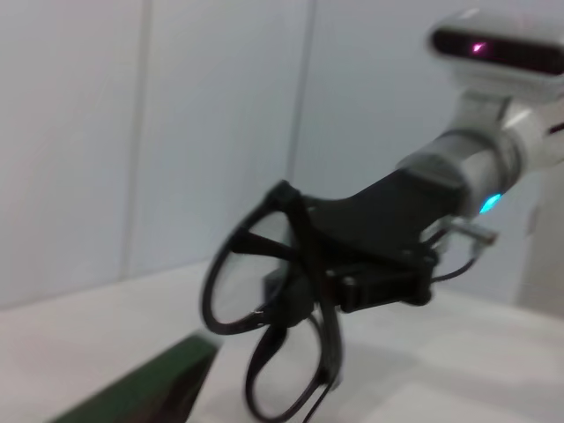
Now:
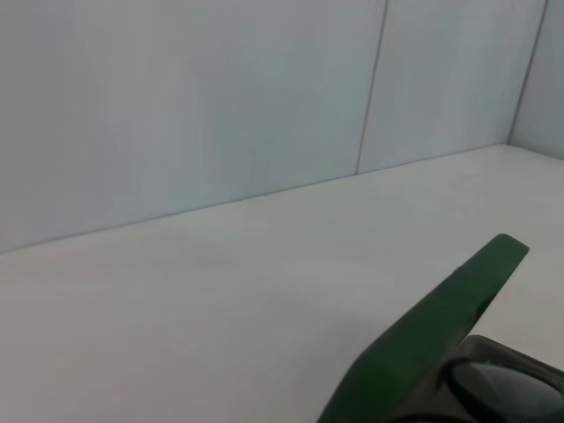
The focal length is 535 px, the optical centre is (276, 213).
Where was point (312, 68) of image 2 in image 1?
[72, 172]
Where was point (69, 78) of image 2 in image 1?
out of view
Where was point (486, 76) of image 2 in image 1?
[256, 178]
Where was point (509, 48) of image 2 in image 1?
[275, 155]
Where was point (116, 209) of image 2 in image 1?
out of view
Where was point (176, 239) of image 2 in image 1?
out of view
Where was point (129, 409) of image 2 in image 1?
out of view
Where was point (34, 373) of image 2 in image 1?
out of view
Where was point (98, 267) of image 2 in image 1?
out of view
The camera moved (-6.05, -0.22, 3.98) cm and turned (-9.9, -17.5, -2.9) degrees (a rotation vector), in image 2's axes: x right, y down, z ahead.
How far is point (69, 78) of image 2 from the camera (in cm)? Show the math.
Match in image 1: out of view, so can't triangulate
Depth: about 34.5 cm
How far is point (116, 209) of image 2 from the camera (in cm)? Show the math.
Match in image 1: out of view, so can't triangulate
Depth: about 40.6 cm
